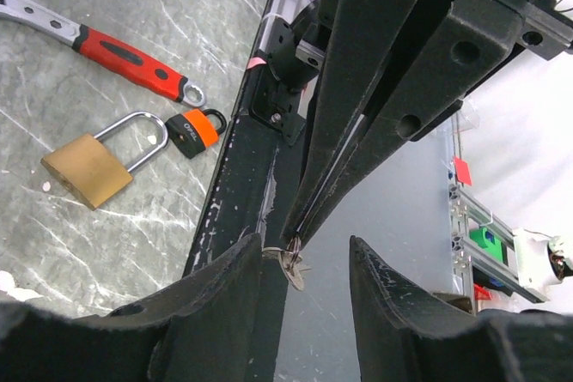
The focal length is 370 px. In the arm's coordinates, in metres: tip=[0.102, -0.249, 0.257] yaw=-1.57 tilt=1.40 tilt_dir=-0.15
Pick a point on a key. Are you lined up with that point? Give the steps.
Key: at (293, 259)
Spot straight below the gripper: (124, 314)
Offset right in the image ≈ 0.009 m
Offset up in the image ≈ 0.000 m
Image right, in the arm's axes = (cos(yaw), sin(yaw)) = (cos(-1.57), sin(-1.57)) = (0.001, -1.000)
Image up, in the arm's axes = (-sin(yaw), cos(yaw)) = (1.000, 0.001)
Move = offset right × image right + offset up × image up = 0.009 × (0.001, -1.000) + 0.000 × (1.000, 0.001) = (0.000, -0.009) m
Goal = tip + move = (0.102, -0.249) + (0.000, -0.009) = (0.102, -0.258) m
Length of the move = √(0.000² + (-0.009)²) = 0.009 m
Lined up (within 0.02 m)? 0.009 < 0.02, so yes
